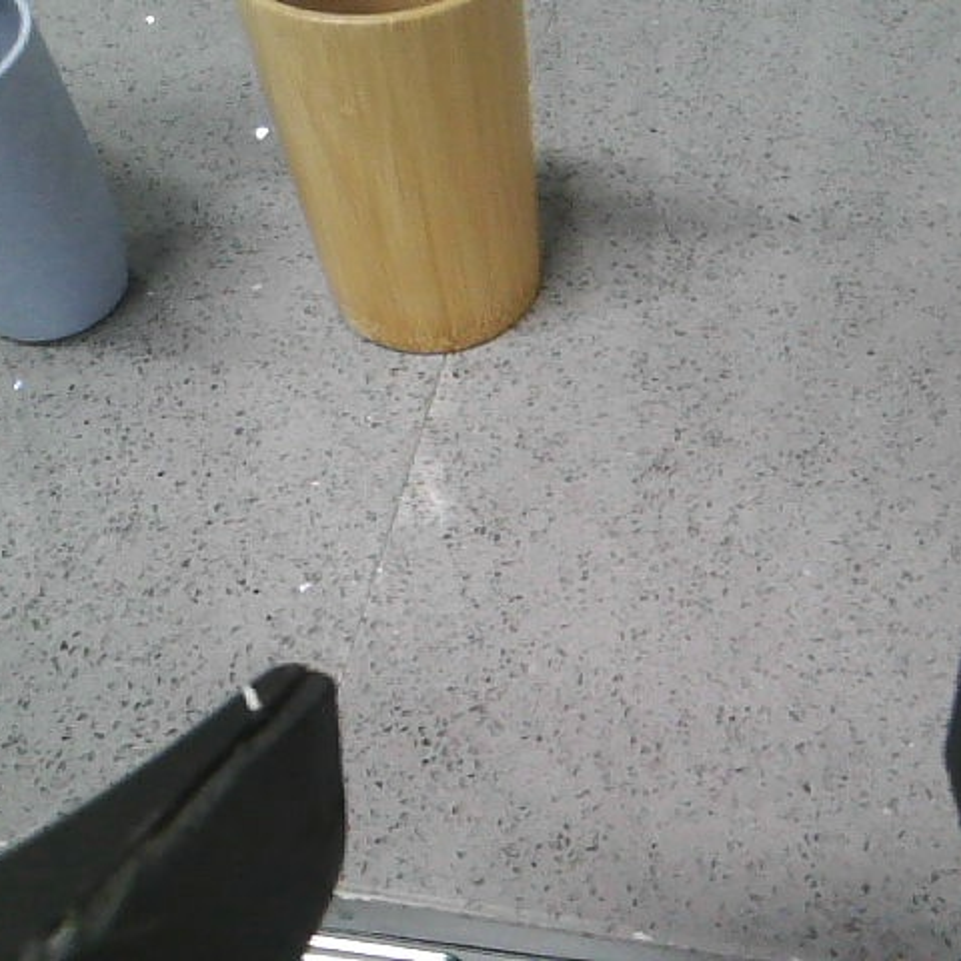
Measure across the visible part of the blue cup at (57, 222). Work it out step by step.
True span ≈ 9.6 cm
Edges: (57, 67), (57, 339)
Span in pixels = 339 − 67 = 272 px
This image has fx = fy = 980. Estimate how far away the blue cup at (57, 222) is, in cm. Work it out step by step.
Distance = focal length × true span / span in pixels = 980 × 9.6 / 272 = 34.6 cm
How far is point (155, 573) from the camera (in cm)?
31.1
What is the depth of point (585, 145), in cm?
42.8
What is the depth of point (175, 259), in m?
0.389
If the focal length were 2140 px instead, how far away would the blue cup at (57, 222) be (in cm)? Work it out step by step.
Distance = focal length × true span / span in pixels = 2140 × 9.6 / 272 = 75.5 cm
